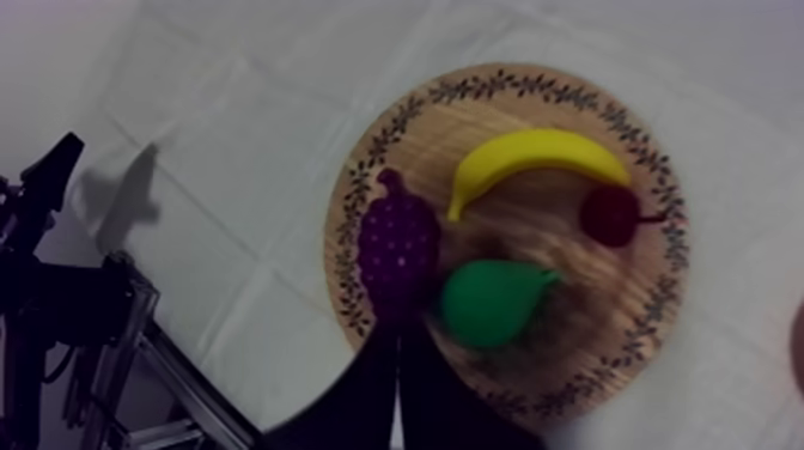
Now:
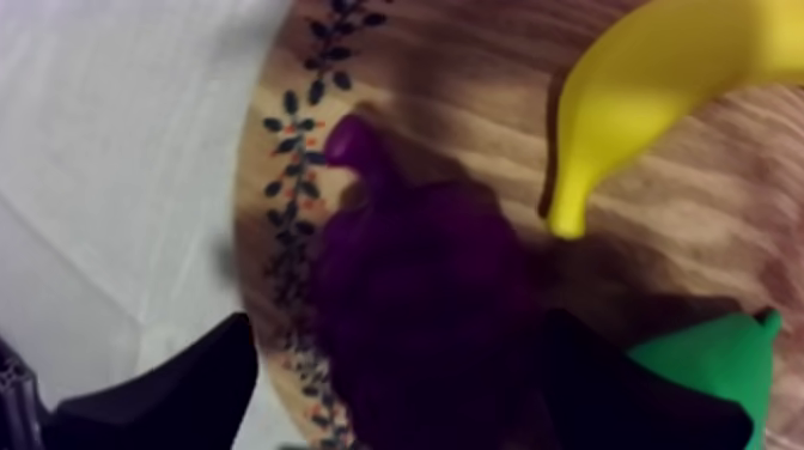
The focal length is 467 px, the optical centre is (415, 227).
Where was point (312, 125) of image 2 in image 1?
[367, 175]
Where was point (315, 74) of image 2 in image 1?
[372, 156]
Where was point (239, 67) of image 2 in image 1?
[341, 149]
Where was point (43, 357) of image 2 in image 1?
[179, 280]
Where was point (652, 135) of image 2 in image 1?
[482, 183]
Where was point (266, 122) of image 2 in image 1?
[350, 171]
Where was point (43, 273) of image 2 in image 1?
[203, 229]
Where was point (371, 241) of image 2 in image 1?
[379, 202]
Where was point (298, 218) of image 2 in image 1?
[355, 210]
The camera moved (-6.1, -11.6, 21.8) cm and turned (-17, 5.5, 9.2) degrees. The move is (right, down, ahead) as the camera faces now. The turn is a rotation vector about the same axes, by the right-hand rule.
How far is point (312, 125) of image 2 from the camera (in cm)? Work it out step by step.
Match in image 1: (367, 175)
Lens distortion: small
Without the rotation = (367, 175) rotated by (17, -5.5, -9.2) degrees = (295, 37)
Disparity in y = 37 − 125 = -88 px
Pixels from centre = 37 − 227 = -190 px
Depth = (focal length × move down − pixels from centre × move ahead) ÷ disparity = (467 × (-11.6) − (-190) × 21.8) ÷ (-88) = (-5417.2 − (-4142)) ÷ (-88) = -1275.2 ÷ (-88) = 14.5 cm
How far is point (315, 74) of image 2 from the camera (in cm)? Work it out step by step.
Match in image 1: (372, 156)
Lens distortion: too large to triangulate
Depth by eye ≈ 14.7 cm
